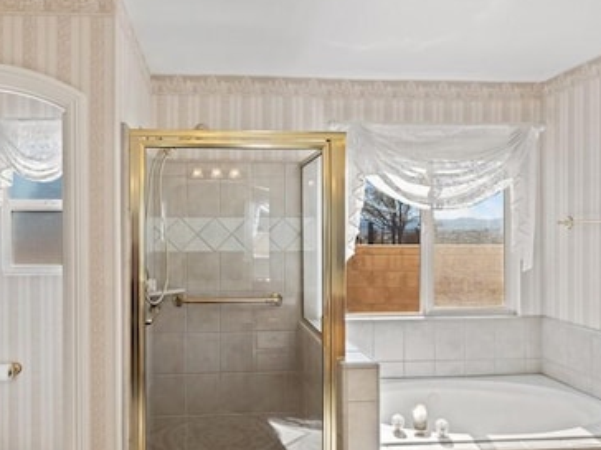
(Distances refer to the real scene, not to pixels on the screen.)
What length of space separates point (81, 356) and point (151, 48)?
169 cm

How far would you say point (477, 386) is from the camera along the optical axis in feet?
12.1

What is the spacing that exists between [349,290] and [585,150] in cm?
158

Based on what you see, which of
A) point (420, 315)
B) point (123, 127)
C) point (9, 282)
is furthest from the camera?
point (420, 315)

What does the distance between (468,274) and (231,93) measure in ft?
6.42

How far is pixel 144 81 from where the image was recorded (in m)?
3.25

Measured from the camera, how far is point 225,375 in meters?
2.62

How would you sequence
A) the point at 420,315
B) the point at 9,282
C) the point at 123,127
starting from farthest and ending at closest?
the point at 420,315 > the point at 9,282 > the point at 123,127

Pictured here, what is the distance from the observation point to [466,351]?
388 centimetres

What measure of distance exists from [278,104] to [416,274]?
143cm

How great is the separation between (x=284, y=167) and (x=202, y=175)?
0.37 metres

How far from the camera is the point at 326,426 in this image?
258 centimetres

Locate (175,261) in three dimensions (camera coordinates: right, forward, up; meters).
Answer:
(-0.56, 2.53, -0.16)

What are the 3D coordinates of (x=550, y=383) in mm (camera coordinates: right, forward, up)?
(1505, 3734, -971)

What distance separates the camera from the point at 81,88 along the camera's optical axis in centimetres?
222

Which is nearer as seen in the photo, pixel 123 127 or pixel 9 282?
pixel 123 127

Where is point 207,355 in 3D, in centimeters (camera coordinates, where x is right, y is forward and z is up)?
(-43, 260, -60)

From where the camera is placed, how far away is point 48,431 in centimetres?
332

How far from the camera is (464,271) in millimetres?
4005

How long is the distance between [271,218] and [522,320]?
217 centimetres

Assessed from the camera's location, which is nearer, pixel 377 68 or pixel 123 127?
pixel 123 127

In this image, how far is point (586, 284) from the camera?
3.57 m

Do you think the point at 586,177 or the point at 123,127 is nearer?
the point at 123,127
